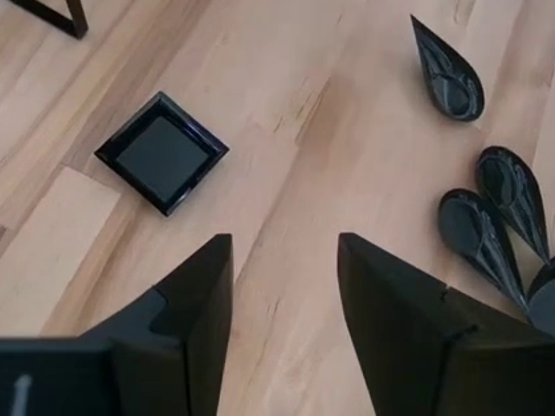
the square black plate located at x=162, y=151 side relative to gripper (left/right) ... left
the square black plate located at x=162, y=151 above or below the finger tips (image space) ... above
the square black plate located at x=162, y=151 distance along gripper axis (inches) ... 7.2
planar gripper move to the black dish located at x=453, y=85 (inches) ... right by 6.1 / up by 0.4
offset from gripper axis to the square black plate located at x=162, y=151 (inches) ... left by 2.7 / down by 1.0
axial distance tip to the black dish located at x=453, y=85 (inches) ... 10.1
